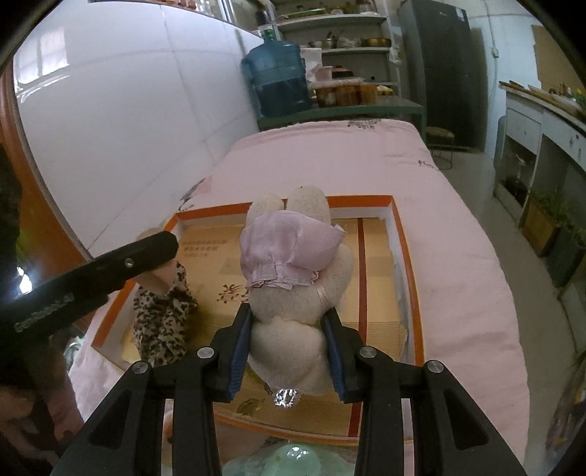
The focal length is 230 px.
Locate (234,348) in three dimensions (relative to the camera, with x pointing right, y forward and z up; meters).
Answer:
(-0.021, 0.080, -0.038)

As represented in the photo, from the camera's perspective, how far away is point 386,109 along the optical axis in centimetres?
80.9

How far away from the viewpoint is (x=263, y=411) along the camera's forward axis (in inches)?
5.21

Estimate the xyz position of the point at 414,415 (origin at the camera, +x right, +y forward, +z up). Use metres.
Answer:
(0.046, 0.056, -0.060)

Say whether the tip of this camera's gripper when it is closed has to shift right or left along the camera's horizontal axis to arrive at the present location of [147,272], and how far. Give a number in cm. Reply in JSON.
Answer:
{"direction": "left", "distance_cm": 8.8}

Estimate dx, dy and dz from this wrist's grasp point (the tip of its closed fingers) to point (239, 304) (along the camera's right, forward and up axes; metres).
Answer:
(-0.048, 0.075, -0.014)

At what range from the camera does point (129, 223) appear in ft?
1.108

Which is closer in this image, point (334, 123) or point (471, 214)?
point (471, 214)

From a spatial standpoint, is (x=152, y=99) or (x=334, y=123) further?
(x=334, y=123)

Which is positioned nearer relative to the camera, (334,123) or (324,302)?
(324,302)

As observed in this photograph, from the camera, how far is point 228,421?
4.20 inches

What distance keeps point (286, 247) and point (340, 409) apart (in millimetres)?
116

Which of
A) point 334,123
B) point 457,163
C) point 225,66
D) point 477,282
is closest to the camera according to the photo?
point 477,282

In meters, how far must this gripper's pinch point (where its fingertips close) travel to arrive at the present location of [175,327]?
0.112

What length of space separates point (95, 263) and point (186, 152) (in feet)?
1.694

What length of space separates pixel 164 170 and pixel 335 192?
1.216 feet

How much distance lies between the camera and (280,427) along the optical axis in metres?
0.122

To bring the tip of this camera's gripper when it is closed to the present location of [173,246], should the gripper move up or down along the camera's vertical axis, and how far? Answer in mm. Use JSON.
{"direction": "up", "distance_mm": 39}

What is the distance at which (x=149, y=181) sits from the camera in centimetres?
38.2

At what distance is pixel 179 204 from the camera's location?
0.423 metres

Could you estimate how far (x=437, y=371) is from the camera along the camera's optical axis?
6.1 cm

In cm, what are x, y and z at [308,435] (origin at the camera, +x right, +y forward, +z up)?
(1.3, 11.0, -11.9)

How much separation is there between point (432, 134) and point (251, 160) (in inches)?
60.66

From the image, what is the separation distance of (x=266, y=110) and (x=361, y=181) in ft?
2.997

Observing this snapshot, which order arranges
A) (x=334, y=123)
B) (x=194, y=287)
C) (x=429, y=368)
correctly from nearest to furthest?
(x=429, y=368), (x=194, y=287), (x=334, y=123)

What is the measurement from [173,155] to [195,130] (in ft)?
0.441

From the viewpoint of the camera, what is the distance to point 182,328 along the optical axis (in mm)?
178
